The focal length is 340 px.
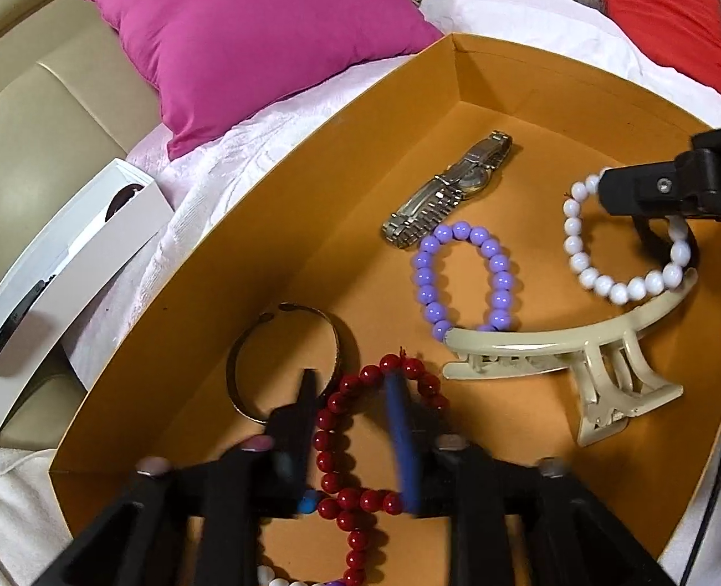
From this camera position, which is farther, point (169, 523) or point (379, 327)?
point (379, 327)

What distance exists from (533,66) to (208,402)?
0.909 ft

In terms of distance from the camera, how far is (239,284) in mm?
157

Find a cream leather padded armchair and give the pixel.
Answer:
(18,133)

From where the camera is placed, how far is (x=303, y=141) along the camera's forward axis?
0.147 metres

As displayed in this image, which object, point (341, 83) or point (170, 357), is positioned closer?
point (170, 357)

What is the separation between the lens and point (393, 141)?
0.632 feet

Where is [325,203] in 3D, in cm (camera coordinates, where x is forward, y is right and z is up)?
(17.6, -1.9, 4.8)

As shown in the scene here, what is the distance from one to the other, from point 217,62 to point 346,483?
35.8 cm

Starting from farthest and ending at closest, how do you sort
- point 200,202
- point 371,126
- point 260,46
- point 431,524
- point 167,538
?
point 260,46, point 200,202, point 371,126, point 431,524, point 167,538

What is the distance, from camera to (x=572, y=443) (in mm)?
108

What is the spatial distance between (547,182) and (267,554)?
0.791 feet

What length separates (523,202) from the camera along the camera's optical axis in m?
0.167

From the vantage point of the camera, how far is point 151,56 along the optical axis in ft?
0.796

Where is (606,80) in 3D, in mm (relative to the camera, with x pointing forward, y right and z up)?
(132, 148, 125)

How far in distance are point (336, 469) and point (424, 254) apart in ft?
0.343

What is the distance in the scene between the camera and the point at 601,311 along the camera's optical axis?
0.129 metres

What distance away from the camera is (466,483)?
0.209 ft
